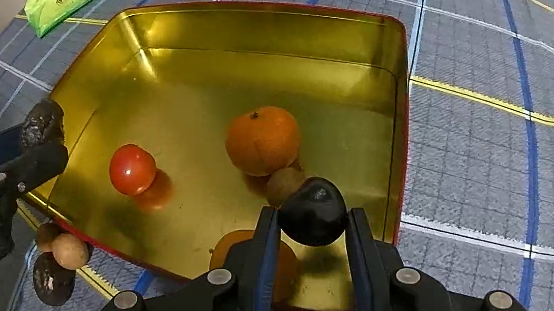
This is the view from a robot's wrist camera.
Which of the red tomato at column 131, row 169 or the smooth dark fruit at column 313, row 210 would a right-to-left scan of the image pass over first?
the smooth dark fruit

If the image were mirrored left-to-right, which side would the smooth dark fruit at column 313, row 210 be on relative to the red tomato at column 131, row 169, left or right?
left

